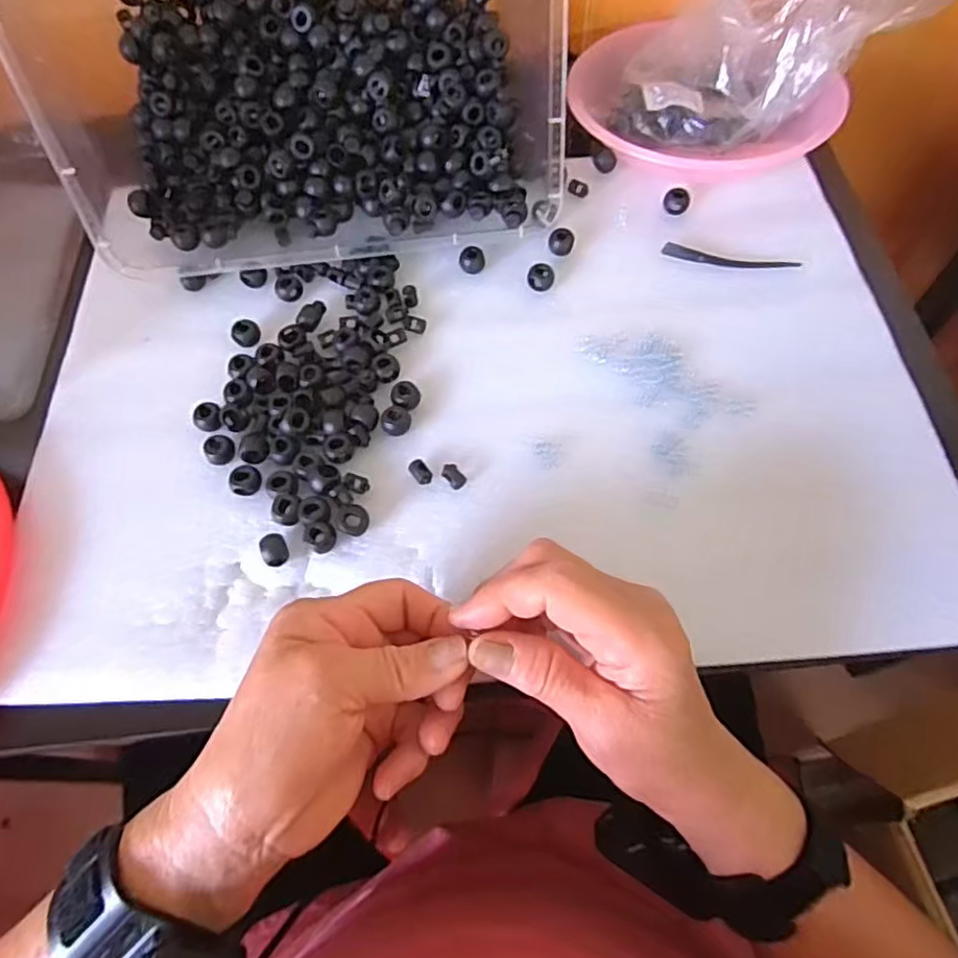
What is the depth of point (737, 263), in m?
0.430
